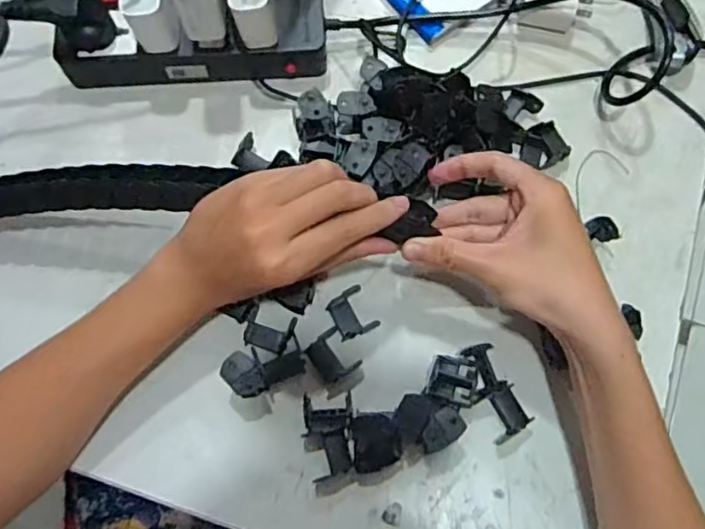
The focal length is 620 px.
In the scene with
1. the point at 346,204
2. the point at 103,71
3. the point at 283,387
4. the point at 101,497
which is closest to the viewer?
the point at 346,204

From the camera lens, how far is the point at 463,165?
0.395m

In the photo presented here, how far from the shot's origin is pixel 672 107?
495 millimetres

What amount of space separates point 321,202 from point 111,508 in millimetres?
439

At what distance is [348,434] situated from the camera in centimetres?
40.5

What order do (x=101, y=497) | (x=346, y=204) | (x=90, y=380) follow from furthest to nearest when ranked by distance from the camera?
(x=101, y=497), (x=90, y=380), (x=346, y=204)

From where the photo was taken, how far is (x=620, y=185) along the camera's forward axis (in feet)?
1.570

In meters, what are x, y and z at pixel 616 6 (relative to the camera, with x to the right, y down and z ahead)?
(0.228, -0.223, 0.518)

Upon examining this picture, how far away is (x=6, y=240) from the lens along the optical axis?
455 mm

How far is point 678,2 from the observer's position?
503 millimetres

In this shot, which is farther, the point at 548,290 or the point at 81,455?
the point at 81,455

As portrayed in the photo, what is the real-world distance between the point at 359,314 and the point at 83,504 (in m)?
0.375

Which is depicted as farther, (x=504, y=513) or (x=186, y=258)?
(x=504, y=513)

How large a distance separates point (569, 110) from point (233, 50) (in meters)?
0.271

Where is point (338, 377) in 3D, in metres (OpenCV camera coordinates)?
(-0.009, 0.076, 0.423)

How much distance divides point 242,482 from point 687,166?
41.1cm

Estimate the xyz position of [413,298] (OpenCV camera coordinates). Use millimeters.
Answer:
(45, 24, 447)

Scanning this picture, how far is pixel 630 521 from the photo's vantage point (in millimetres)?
347

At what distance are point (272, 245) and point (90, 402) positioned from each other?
16.2 centimetres

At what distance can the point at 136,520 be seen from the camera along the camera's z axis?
0.602m

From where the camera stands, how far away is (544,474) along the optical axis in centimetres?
41.2

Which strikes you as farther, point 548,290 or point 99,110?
point 99,110

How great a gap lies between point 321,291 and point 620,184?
0.252m
